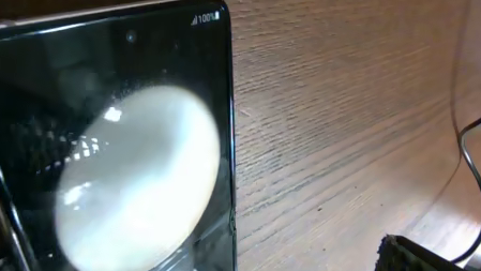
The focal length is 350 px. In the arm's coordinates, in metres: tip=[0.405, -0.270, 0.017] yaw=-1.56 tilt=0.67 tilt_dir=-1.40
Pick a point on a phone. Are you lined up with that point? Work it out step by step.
Phone: pixel (90, 90)
Where the gripper would land if lowered straight down: (189, 225)
Offset right in the image ≈ -0.025 m
Offset up in the image ≈ 0.046 m
Image right, in the arm's axes = (cos(yaw), sin(yaw)) = (cos(-1.56), sin(-1.56)) = (0.011, -1.000)
Image up, in the arm's axes = (-sin(yaw), cos(yaw)) = (1.000, 0.011)
Move = offset right · image right + offset up · image up = -0.025 · (0.011, -1.000) + 0.046 · (1.000, 0.011) = (0.046, 0.026) m
Goal = tip + move = (0.405, -0.270) + (0.046, 0.026) = (0.451, -0.244) m
Distance to move = √(0.046² + 0.026²) = 0.053 m
Lined up (within 0.02 m)? 0.053 ≥ 0.02, so no
